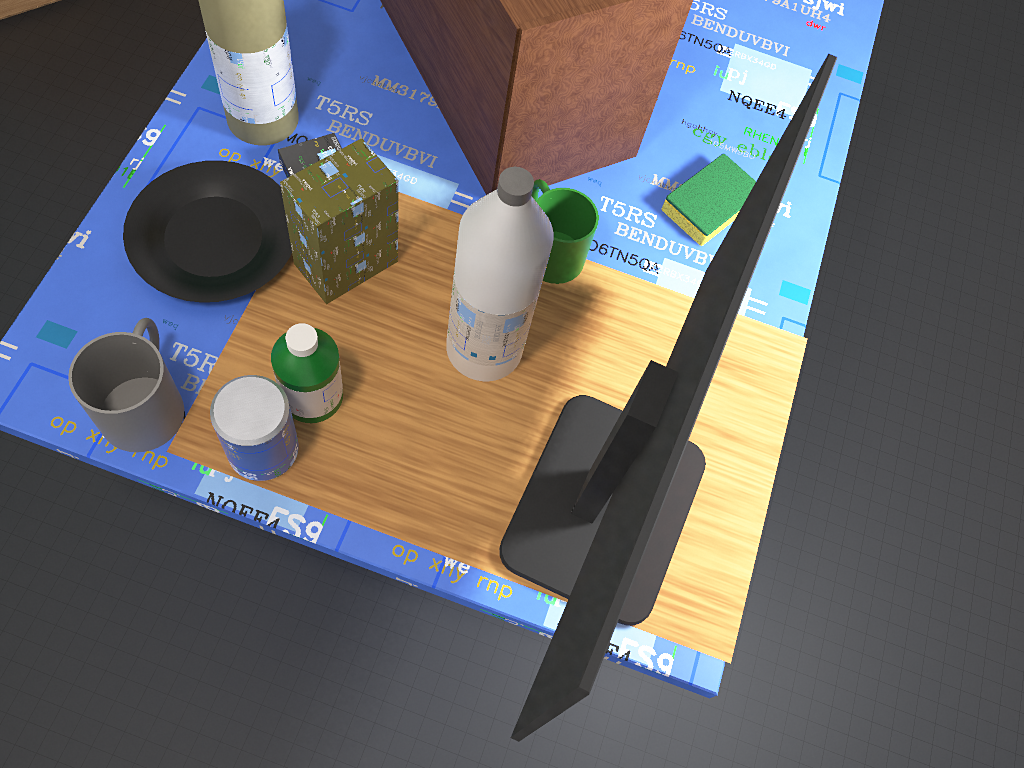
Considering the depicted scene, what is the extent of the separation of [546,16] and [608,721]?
1.210 meters

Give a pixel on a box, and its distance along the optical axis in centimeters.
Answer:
(342, 219), 97.2 centimeters

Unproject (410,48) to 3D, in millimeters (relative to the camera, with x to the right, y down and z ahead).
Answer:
(-133, -439, 1251)

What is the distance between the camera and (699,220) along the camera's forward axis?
1168 millimetres

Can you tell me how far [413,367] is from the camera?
3.520 ft

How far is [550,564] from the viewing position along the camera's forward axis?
986 mm

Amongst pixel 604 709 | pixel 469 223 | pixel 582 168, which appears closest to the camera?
pixel 469 223

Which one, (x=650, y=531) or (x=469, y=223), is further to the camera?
(x=469, y=223)

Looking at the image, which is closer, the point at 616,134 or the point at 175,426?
the point at 175,426

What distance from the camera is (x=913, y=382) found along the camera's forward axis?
2033mm

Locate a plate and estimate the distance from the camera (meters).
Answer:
[208,231], 1.112 meters

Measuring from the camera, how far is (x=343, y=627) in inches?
66.46

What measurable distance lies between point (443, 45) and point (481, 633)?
102.7cm

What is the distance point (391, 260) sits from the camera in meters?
1.114

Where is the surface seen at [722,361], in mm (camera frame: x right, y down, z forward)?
(247, -26, 1121)

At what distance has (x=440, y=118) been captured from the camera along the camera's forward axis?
122.5 centimetres

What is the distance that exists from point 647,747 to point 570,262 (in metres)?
0.969

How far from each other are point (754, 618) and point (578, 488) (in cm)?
90.5

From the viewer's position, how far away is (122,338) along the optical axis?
94.5 cm
